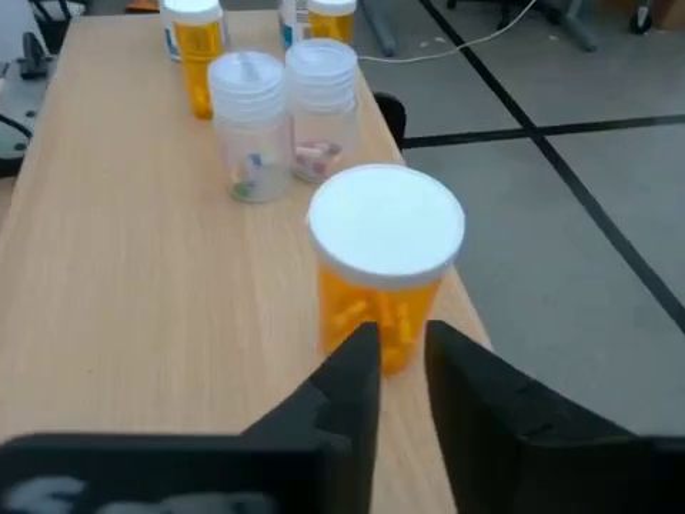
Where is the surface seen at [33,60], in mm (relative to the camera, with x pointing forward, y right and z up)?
(521, -344, 218)

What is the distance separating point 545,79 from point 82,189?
251.0 cm

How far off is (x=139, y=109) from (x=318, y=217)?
7.65 inches

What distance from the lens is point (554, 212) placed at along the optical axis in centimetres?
165.5

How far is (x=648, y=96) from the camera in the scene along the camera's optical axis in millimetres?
2226

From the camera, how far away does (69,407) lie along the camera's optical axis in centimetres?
15.8

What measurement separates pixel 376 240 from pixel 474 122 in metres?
2.06

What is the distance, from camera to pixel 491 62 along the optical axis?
7.785 ft

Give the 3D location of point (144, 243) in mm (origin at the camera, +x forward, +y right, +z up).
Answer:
(206, -87, 6)

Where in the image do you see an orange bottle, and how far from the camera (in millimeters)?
[384,263], 120 millimeters

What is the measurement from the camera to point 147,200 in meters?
0.22

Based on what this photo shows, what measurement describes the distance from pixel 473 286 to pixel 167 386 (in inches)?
52.77

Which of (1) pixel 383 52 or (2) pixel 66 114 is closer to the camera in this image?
(2) pixel 66 114

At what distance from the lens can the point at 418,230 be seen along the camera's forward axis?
0.13m

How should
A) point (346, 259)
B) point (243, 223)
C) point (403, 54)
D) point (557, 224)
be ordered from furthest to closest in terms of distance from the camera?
point (403, 54) → point (557, 224) → point (243, 223) → point (346, 259)

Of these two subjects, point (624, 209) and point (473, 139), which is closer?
point (624, 209)

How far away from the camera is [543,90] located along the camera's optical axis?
7.259ft

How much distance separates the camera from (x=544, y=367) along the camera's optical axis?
1.25 meters
